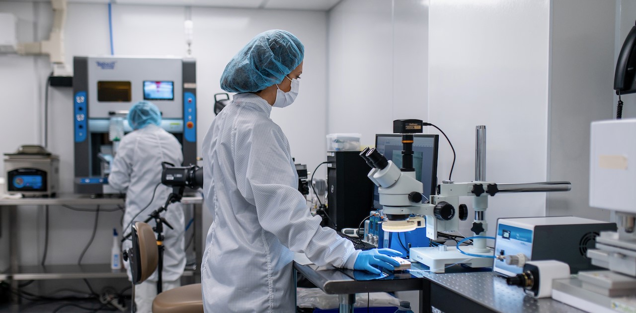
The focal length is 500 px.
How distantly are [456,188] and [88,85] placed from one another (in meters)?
3.15

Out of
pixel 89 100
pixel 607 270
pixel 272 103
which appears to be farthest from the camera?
pixel 89 100

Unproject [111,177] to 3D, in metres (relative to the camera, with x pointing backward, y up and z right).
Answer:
(-3.28, -0.14, -1.34)

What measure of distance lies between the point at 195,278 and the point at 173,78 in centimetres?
163

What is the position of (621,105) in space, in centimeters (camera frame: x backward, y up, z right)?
(-158, 16, 95)

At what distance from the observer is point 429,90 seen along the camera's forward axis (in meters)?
2.50

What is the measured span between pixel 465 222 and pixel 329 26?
2740 mm

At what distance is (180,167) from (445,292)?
1602mm

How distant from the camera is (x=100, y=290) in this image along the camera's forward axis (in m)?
4.09

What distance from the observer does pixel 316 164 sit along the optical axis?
15.0 ft

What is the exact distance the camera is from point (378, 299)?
7.09ft

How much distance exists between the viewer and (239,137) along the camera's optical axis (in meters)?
1.49

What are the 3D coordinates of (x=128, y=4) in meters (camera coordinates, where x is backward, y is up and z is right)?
(-4.16, 1.26, -1.56)

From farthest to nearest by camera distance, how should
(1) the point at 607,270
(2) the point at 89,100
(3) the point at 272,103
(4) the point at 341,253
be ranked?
(2) the point at 89,100 > (3) the point at 272,103 > (4) the point at 341,253 > (1) the point at 607,270

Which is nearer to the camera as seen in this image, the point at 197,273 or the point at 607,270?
the point at 607,270

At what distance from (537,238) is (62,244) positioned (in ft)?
12.8

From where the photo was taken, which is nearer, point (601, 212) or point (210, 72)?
point (601, 212)

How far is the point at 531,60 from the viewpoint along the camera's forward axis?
1712 mm

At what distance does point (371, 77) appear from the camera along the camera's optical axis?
3295mm

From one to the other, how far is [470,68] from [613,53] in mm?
560

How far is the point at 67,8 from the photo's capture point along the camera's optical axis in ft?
13.4

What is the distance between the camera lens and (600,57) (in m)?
1.67

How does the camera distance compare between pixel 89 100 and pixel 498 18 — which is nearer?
pixel 498 18
